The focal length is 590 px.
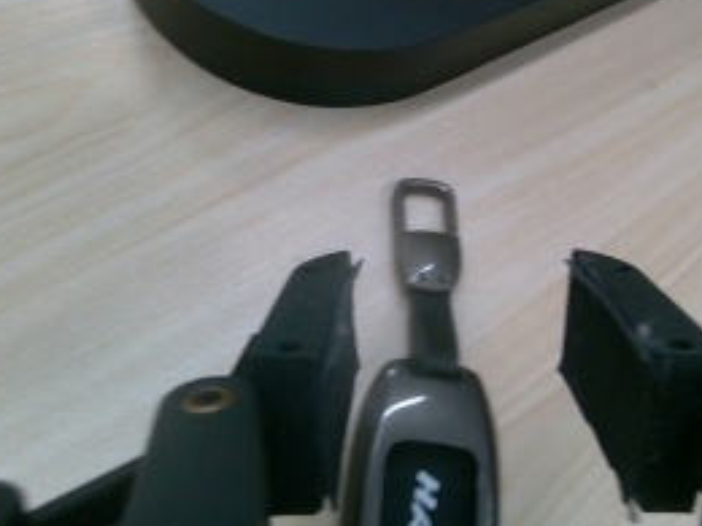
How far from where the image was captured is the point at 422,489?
0.146 m

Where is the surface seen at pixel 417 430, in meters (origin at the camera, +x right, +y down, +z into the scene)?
(0.017, 0.043, 0.151)

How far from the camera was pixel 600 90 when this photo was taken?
235 millimetres

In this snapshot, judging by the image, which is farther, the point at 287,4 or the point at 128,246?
the point at 287,4

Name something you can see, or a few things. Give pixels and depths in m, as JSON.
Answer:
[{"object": "key fob", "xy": [414, 476], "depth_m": 0.147}, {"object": "tray", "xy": [373, 20], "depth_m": 0.229}]

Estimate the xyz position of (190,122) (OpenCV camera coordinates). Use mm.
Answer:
(-53, -47, 200)

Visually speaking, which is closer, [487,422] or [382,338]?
[487,422]

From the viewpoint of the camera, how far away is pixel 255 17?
22.0cm

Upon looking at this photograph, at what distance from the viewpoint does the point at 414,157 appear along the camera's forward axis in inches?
8.18

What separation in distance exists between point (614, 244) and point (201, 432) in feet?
0.596

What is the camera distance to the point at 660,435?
0.071 metres

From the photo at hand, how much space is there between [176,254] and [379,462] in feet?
0.283

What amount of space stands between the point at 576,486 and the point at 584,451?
0.011m

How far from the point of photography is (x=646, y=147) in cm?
22.6

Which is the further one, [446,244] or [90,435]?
[446,244]

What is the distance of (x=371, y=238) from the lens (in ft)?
0.633

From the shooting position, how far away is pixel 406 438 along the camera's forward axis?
150 mm

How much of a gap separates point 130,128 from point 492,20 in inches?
5.05
